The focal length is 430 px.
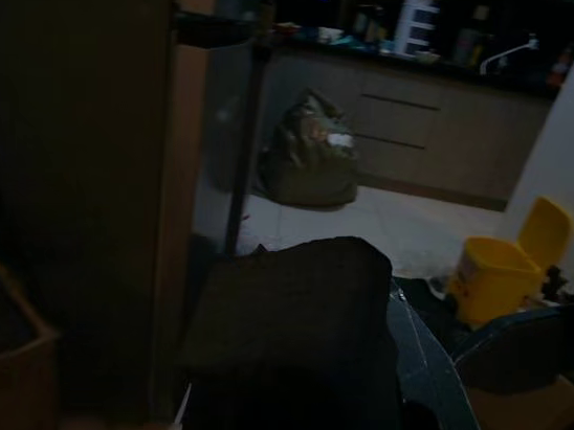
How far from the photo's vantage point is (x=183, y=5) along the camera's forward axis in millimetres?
645

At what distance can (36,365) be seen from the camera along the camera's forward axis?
0.494m

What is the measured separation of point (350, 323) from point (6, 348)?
0.536 meters

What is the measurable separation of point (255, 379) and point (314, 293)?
1.8cm

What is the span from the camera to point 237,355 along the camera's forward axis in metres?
0.076

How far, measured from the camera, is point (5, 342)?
48.2cm

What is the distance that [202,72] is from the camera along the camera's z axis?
2.224 ft

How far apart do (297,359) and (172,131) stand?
69.2 cm

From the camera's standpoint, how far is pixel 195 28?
0.649 metres

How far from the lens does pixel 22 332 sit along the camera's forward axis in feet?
1.635

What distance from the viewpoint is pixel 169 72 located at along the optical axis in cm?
67.6

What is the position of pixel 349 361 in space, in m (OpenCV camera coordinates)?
(0.011, 0.025, 0.073)

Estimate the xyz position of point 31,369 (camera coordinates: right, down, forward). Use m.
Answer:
(-0.299, 0.182, 0.490)

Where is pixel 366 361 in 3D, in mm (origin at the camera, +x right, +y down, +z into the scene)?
(14, 26, 75)

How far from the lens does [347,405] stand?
0.074m
